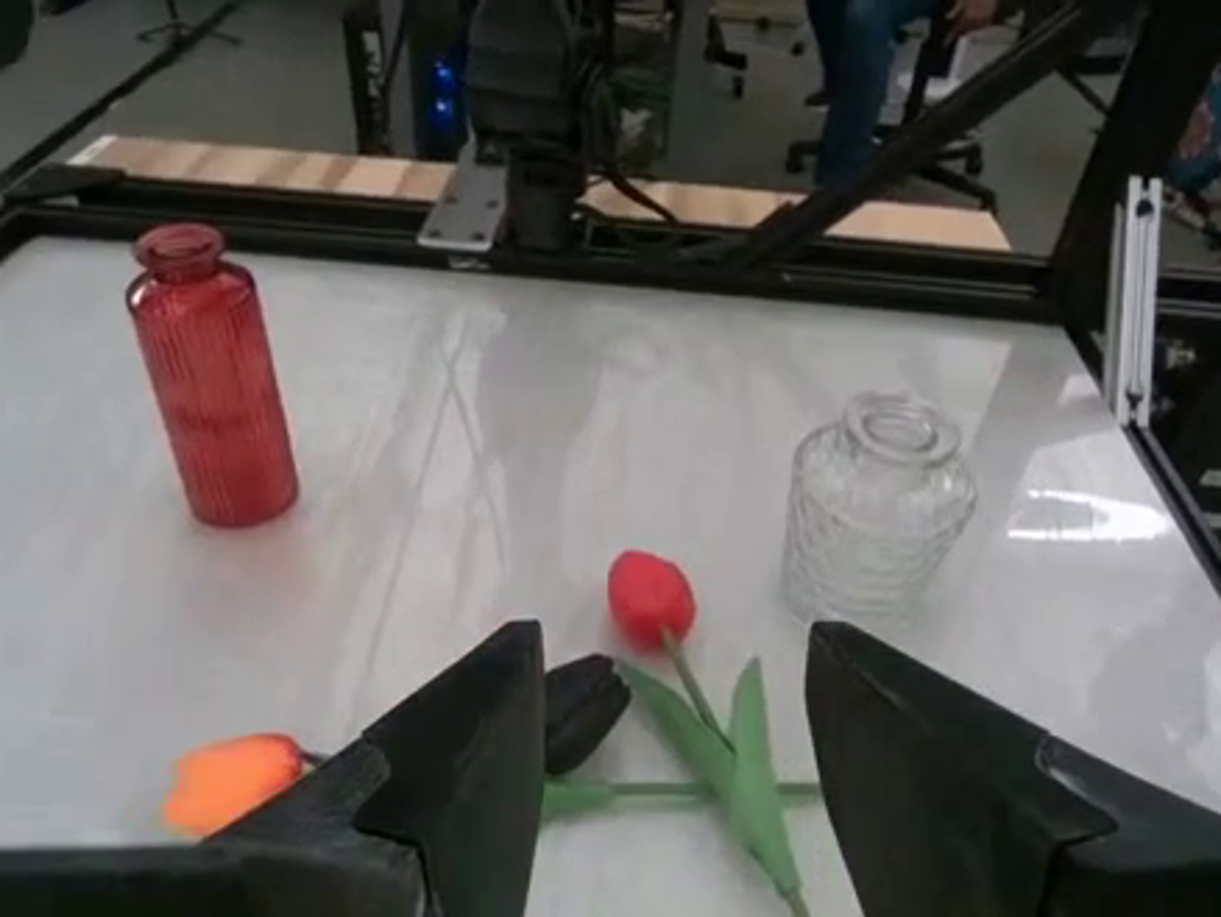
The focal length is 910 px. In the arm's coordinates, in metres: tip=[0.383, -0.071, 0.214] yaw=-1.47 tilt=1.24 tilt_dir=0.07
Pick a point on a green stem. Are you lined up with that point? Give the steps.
Green stem: at (793, 896)
Spot straight below the gripper: below the picture
Offset right in the picture ~ 0.073 m
Offset up in the picture ~ 0.080 m
Picture right, in the arm's axes = (cos(yaw), sin(yaw)) = (cos(-1.47), sin(-1.47)) = (0.101, -0.995)
Picture up, in the arm's axes = (-sin(yaw), cos(yaw)) = (0.995, 0.101)
Move = offset right * picture right + offset up * picture up = 0.073 * (0.101, -0.995) + 0.080 * (0.995, 0.101) = (0.087, -0.065) m
Target = tip + move = (0.383, -0.071) + (0.087, -0.065) = (0.470, -0.136) m
Length of the move = sqrt(0.087**2 + (-0.065)**2) = 0.109 m
Lined up (within 0.02 m)? 0.109 >= 0.02, so no
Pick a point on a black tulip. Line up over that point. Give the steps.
Black tulip: at (581, 687)
Spot straight below the gripper: below the picture
Offset right in the picture ~ -0.001 m
Offset up in the picture ~ 0.142 m
Picture right, in the arm's axes = (cos(yaw), sin(yaw)) = (cos(-1.47), sin(-1.47)) = (0.101, -0.995)
Picture up, in the arm's axes = (-sin(yaw), cos(yaw)) = (0.995, 0.101)
Move = offset right * picture right + offset up * picture up = -0.001 * (0.101, -0.995) + 0.142 * (0.995, 0.101) = (0.141, 0.015) m
Target = tip + move = (0.383, -0.071) + (0.141, 0.015) = (0.524, -0.056) m
Length of the move = sqrt(0.141**2 + 0.015**2) = 0.142 m
Lined up before the move (within 0.02 m)? 0.142 >= 0.02, so no
